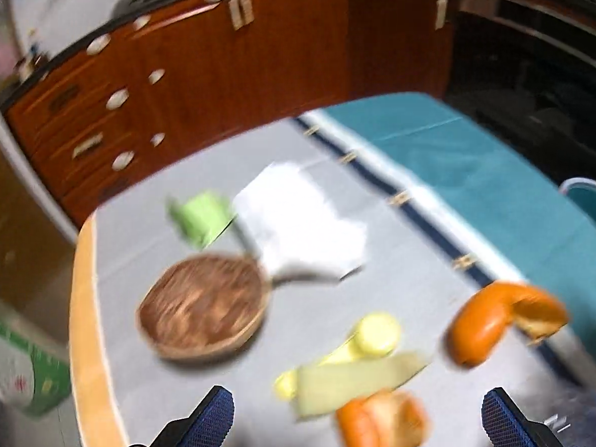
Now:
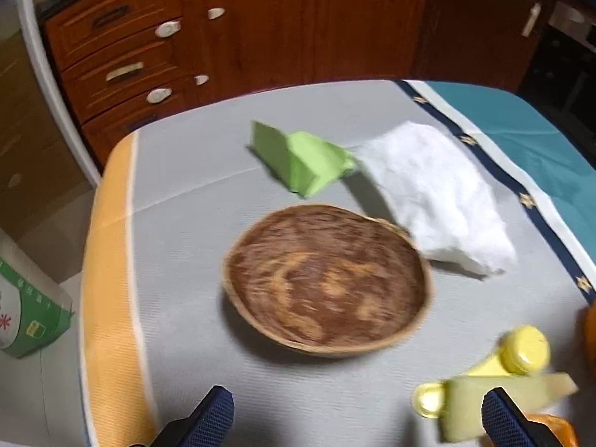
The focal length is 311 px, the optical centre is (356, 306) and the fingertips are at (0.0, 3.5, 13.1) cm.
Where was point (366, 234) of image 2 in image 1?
[235, 269]
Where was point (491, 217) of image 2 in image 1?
[333, 230]
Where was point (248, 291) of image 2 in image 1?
[158, 326]
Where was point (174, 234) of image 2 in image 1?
[123, 293]
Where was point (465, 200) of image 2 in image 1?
[301, 223]
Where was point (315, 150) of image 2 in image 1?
[207, 209]
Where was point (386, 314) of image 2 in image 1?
[246, 325]
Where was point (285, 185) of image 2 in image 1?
[189, 242]
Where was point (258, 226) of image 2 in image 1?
[161, 280]
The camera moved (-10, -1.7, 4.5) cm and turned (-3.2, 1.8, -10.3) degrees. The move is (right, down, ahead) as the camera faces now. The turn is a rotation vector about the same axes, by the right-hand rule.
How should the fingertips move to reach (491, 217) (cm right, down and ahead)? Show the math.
In image 1: (333, 230)
Lens distortion: too large to triangulate
Estimated depth ≈ 17.7 cm
Right of the camera ≈ 8.6 cm
Down from the camera ≈ -5.6 cm
From the fingertips = (right, down, depth) − fingertips = (8.6, -5.6, 17.7) − (0.0, 3.5, 13.1) = (8.6, -9.1, 4.6) cm
Between the fingers? no
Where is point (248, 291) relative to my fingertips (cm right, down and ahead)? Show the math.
In image 1: (158, 326)
Lens distortion: too large to triangulate
Estimated depth ≈ 15.2 cm
Right of the camera ≈ -5.5 cm
Down from the camera ≈ -0.8 cm
From the fingertips = (right, down, depth) − fingertips = (-5.5, -0.8, 15.2) − (0.0, 3.5, 13.1) = (-5.5, -4.3, 2.1) cm
Between the fingers? no
